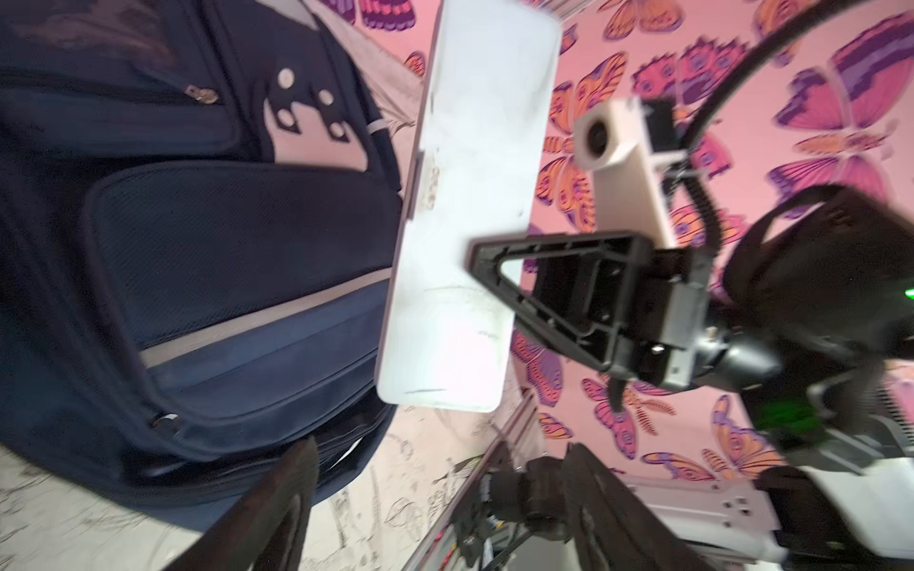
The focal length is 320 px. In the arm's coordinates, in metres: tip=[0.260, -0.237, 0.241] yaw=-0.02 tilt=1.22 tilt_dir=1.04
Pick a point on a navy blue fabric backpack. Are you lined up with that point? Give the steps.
Navy blue fabric backpack: at (195, 264)
Spot straight below the gripper: (194, 465)
Offset right in the picture ≈ -0.039 m
Offset up in the picture ≈ 0.100 m
Picture right, in the arm's axes = (cos(yaw), sin(yaw)) = (cos(-0.02), sin(-0.02)) = (1.000, -0.020)
Picture up, in the arm's axes = (-sin(yaw), cos(yaw)) = (0.020, 1.000)
Move = offset right · picture right + offset up · picture up = -0.039 · (1.000, -0.020) + 0.100 · (0.020, 1.000) = (-0.037, 0.101) m
Goal = tip + move = (0.260, -0.237) + (-0.037, 0.101) = (0.223, -0.136) m
Length of the move = √((-0.037)² + 0.101²) = 0.108 m
Lined up (within 0.02 m)? 0.108 ≥ 0.02, so no
